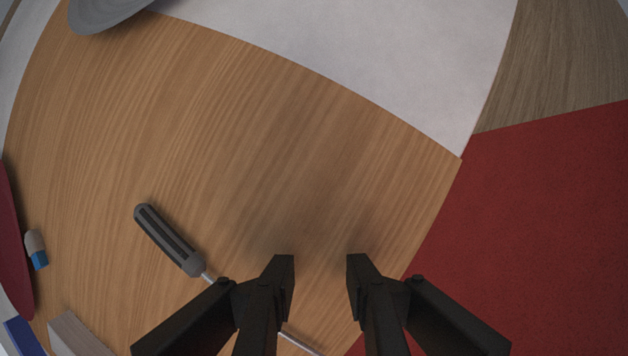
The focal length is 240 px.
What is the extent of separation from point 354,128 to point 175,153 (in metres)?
0.094

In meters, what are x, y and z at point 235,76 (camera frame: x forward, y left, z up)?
(0.115, 0.040, 0.053)

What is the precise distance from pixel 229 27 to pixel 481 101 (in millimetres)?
151

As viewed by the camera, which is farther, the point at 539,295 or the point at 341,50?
the point at 539,295

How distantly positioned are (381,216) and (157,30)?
175mm

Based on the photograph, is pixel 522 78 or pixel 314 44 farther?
pixel 522 78

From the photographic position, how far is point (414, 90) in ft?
0.378

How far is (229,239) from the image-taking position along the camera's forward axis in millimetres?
117

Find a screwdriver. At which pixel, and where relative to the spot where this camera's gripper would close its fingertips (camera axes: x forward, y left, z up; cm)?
(187, 255), offset (-0.7, 6.5, 0.6)

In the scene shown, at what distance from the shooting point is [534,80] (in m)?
0.723

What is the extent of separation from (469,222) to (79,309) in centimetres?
63.2

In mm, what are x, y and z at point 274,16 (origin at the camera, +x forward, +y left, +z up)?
(115, 22, 89)

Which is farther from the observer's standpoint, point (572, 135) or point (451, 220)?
point (451, 220)

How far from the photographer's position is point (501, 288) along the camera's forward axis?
27.3cm

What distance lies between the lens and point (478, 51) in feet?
0.375

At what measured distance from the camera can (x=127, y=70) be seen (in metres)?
0.115

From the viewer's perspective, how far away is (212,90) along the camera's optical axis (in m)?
0.115

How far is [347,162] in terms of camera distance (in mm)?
116
